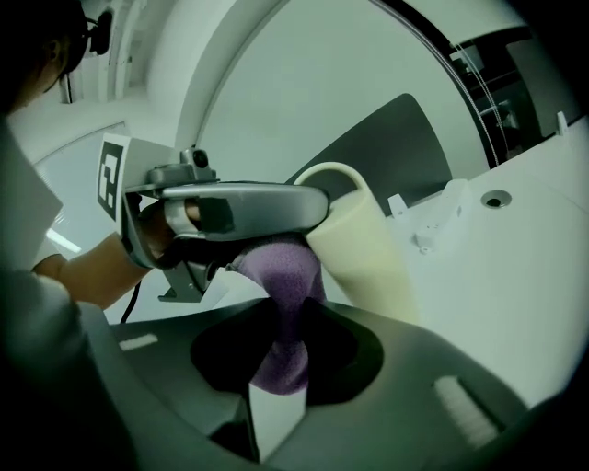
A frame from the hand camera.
The spot at <297, 345> is at a depth of 0.095 m.
Compared with the spot at <214, 233>, the spot at <267, 271> is farther from the lens by 0.020 m.
From the viewpoint of this photo, the spot at <337, 158> is 0.329 m away.
The straight-line distance between the spot at <181, 216> and the spot at <295, 211> is 0.076 m.
The distance from the spot at <374, 301> to the spot at <337, 158> is 0.348 m.
